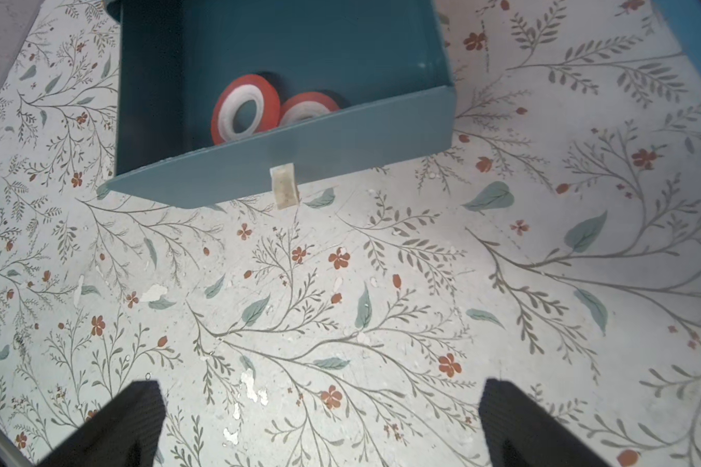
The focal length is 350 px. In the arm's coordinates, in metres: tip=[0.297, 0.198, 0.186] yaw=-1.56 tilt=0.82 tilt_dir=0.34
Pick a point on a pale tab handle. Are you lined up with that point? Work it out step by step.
Pale tab handle: at (281, 173)
Spot straight below the gripper: (401, 351)
Gap right in the image ~ -0.045 m
Gap up in the image ~ 0.092 m
Image right, in the arm's axes = (cos(yaw), sin(yaw)) = (cos(-1.56), sin(-1.56)) = (0.011, -1.000)
Image up, in the arm's axes = (-sin(yaw), cos(yaw)) = (1.000, 0.011)
Move = gap right * image right + gap up * image up = -0.045 * (0.011, -1.000) + 0.092 * (1.000, 0.011) = (0.092, 0.046) m
Target = tip + move = (0.297, 0.198) + (0.092, 0.046) = (0.389, 0.244) m
Distance to move = sqrt(0.092**2 + 0.046**2) = 0.103 m
Lined up (within 0.02 m)? 0.103 >= 0.02, so no
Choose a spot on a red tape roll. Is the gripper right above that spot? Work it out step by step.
Red tape roll: at (250, 89)
Spot straight below the gripper: (401, 351)
Gap right in the image ~ -0.076 m
Gap up in the image ~ 0.157 m
Image right, in the arm's axes = (cos(yaw), sin(yaw)) = (cos(-1.56), sin(-1.56)) = (0.011, -1.000)
Image up, in the arm's axes = (-sin(yaw), cos(yaw)) = (1.000, 0.011)
Move = gap right * image right + gap up * image up = -0.076 * (0.011, -1.000) + 0.157 * (1.000, 0.011) = (0.156, 0.078) m
Target = tip + move = (0.297, 0.198) + (0.156, 0.078) = (0.453, 0.276) m
Distance to move = sqrt(0.156**2 + 0.078**2) = 0.174 m
Lined up (within 0.02 m)? 0.174 >= 0.02, so no
